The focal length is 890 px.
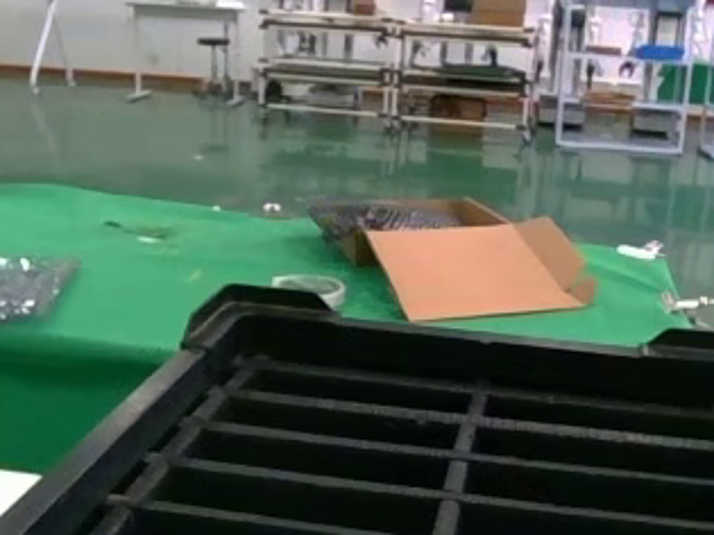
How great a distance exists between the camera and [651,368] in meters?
0.505

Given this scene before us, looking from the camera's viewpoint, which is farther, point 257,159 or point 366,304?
point 257,159

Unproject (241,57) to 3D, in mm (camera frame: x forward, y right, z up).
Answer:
(6973, -882, 1619)

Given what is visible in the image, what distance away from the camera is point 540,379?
0.520m

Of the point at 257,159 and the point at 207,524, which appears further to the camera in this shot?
the point at 257,159

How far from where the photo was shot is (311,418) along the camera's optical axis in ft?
1.605

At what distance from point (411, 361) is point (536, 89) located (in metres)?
5.786

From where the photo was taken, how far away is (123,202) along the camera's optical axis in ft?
4.949

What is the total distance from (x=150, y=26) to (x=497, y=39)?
2.866 metres

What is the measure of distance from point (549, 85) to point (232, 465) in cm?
607.1

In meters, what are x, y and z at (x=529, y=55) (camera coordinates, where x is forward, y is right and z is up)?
(6.026, 1.184, 1.452)

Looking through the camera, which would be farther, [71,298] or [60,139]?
[60,139]

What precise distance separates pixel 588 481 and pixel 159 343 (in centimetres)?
62.0

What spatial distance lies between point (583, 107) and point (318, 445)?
595.7 cm

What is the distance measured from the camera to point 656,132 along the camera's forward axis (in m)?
6.035

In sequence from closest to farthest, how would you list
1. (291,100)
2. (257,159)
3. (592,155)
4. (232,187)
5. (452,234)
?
(452,234)
(232,187)
(257,159)
(592,155)
(291,100)

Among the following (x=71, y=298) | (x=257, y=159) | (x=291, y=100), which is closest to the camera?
(x=71, y=298)

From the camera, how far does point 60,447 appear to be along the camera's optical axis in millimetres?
986

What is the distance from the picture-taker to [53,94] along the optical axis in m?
6.842

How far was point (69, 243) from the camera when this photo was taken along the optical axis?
1281mm

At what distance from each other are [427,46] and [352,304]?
5.443 metres

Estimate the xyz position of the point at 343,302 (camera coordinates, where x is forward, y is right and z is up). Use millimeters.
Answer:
(1083, -15, -43)

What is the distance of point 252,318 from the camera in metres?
0.545
